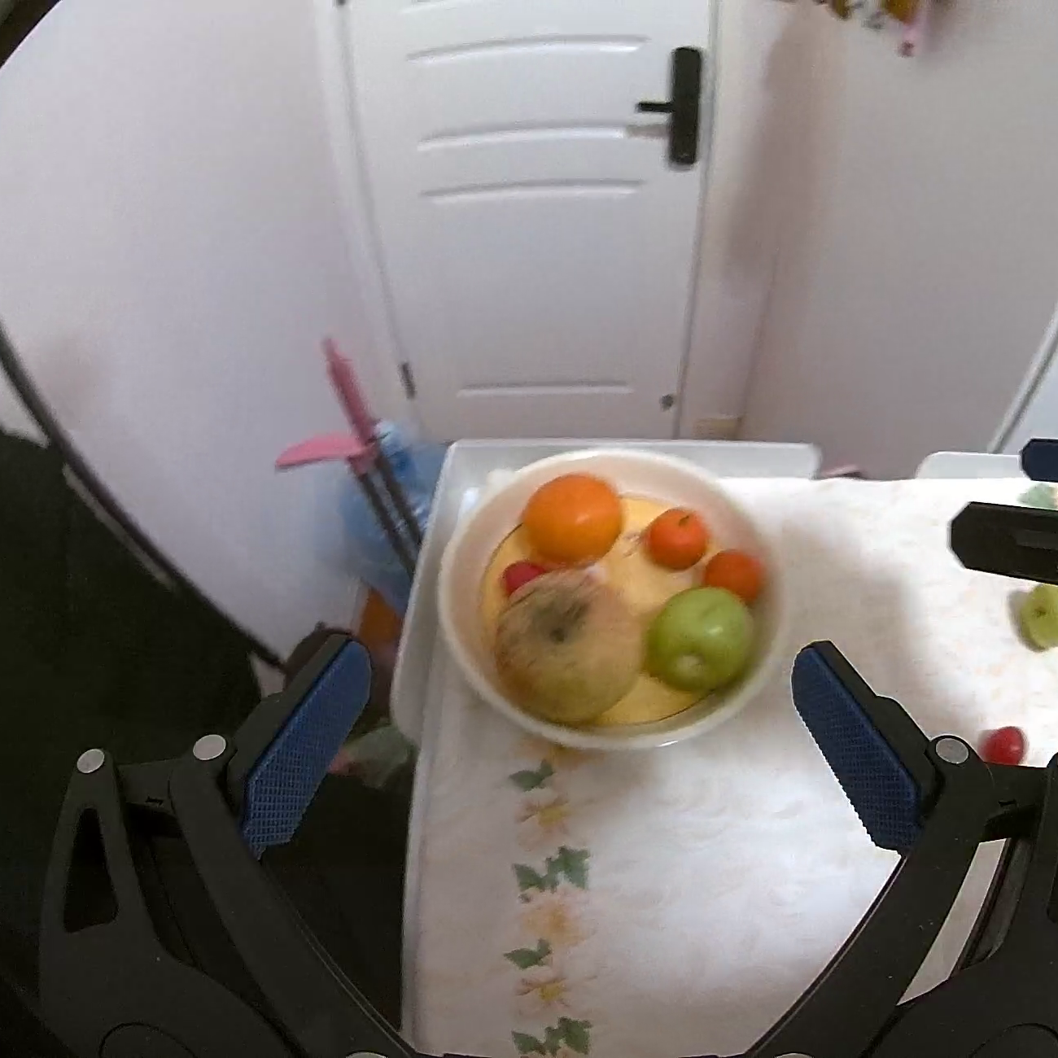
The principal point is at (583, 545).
Query: Camera-frame coordinates of the yellowish apple (x right, y down, z forward), in inches?
Result: (-0.3, 2.6, 8.6)
